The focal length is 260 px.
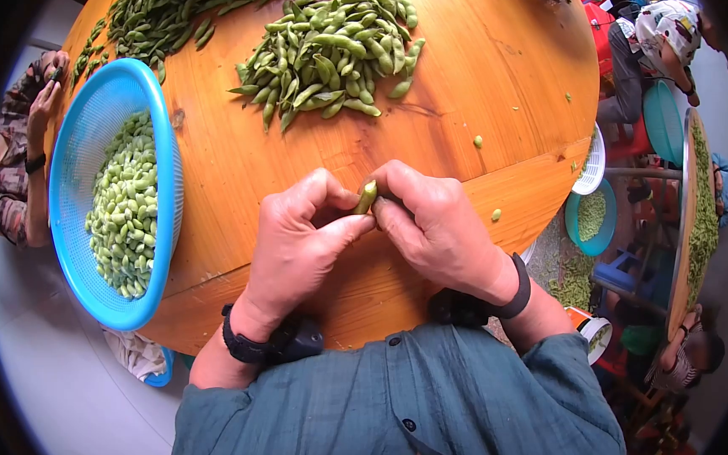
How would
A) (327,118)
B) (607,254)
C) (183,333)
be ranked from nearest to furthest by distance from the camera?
(327,118) → (183,333) → (607,254)

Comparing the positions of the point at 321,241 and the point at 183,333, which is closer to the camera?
the point at 321,241

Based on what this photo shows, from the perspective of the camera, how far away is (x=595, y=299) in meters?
1.157

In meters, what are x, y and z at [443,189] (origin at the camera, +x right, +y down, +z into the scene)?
(0.055, -0.026, 0.174)

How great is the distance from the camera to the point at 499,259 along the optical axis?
0.191 metres

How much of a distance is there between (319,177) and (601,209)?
1.624m

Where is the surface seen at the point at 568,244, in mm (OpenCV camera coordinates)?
(1138, 92, 1117)

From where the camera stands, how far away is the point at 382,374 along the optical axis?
20.5 cm

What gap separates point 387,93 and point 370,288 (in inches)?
7.95

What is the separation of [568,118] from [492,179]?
0.170 m

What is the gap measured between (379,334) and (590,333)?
1.410 m

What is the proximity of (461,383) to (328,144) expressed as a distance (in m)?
0.248

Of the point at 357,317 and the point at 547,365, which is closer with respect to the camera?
the point at 547,365

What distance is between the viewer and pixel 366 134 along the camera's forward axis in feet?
0.791

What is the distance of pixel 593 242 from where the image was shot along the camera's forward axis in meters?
1.095

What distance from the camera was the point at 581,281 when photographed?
3.765ft

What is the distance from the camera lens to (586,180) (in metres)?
0.871

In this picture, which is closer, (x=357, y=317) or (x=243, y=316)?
(x=243, y=316)

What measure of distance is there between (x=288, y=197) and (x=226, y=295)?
0.543 ft

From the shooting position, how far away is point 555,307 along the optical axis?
220 mm

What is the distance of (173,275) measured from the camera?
0.255 metres

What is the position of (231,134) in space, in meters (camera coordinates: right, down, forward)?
(-0.139, -0.097, 0.233)

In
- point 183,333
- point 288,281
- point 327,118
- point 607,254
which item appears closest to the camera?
point 288,281
